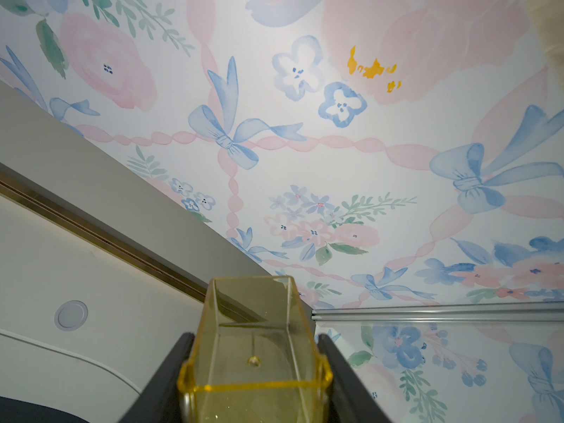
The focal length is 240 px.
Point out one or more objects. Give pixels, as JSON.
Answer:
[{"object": "yellow tray", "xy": [256, 347]}]

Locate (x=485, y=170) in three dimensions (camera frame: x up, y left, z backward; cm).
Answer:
(5.4, -28.6, -36.4)

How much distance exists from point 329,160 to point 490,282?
0.436 m

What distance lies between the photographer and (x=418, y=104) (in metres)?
0.320

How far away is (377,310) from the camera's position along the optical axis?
0.752 metres

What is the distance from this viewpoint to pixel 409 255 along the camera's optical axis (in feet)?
1.777

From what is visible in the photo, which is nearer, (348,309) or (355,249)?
(355,249)

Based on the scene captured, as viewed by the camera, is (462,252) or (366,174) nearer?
(366,174)

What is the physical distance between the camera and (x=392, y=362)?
680 millimetres

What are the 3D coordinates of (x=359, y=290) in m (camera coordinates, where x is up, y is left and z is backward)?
(-0.214, -0.220, -0.708)

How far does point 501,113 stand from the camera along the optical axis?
30.8 cm

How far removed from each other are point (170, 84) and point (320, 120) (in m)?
0.248

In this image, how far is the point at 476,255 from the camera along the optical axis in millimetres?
493

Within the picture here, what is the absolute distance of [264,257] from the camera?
0.718 meters

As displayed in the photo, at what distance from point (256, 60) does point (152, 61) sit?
169 mm

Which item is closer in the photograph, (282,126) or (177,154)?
(282,126)

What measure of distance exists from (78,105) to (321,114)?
18.73 inches

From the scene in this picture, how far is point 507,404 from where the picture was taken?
52.5 cm
